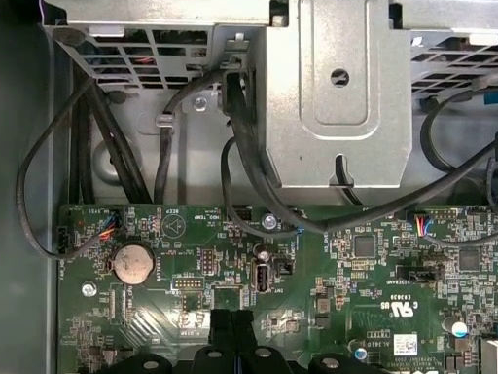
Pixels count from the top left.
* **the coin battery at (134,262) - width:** 2.0cm
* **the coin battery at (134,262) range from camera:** 19.6cm
